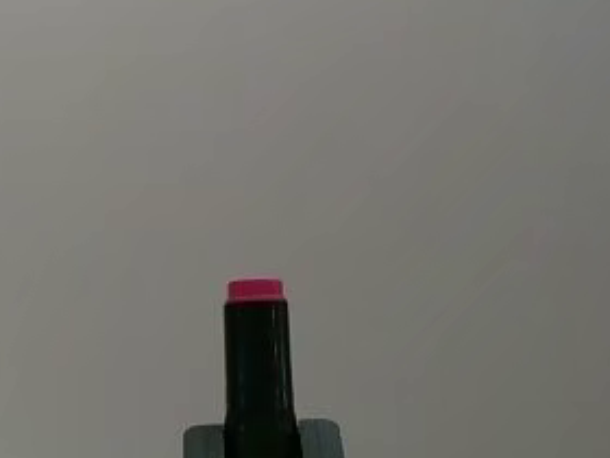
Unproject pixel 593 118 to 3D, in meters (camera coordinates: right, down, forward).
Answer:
(0.129, -0.050, 0.394)

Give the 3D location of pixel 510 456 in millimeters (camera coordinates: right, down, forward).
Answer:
(93, 103, 402)

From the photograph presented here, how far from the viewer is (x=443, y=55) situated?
0.413 meters

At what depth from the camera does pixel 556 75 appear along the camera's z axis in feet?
1.309

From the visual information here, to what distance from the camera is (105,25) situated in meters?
0.458

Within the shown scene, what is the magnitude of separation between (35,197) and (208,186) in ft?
0.335

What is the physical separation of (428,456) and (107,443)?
0.168 meters

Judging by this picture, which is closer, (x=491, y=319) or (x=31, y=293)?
(x=491, y=319)

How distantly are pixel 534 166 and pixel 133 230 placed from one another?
20.4 cm

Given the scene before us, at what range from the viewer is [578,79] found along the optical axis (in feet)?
1.302

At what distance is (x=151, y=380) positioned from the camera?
44.8 cm

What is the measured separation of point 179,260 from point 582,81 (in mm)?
214

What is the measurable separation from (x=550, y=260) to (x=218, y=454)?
27.7cm

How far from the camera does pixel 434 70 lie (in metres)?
0.414

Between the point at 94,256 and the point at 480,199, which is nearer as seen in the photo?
the point at 480,199

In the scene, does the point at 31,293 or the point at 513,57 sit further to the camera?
the point at 31,293

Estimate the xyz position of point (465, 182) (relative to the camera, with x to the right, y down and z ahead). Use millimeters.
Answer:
(75, -22, 410)

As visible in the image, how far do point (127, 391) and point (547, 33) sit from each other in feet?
0.902

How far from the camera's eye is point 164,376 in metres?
0.447

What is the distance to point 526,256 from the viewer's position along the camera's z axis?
402mm

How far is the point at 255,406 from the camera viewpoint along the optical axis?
0.158 meters
